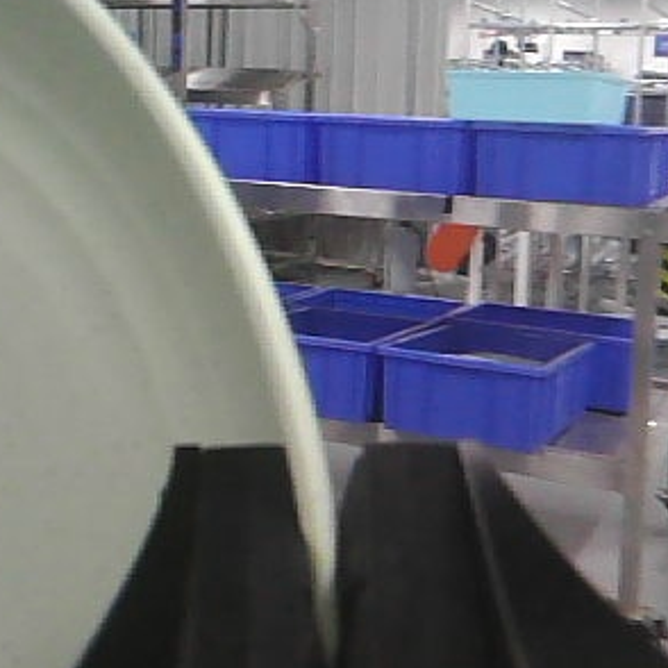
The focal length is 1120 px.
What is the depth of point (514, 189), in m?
2.008
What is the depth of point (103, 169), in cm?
14.5
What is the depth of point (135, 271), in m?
0.146
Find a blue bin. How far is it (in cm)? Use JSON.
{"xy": [605, 164], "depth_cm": 195.7}
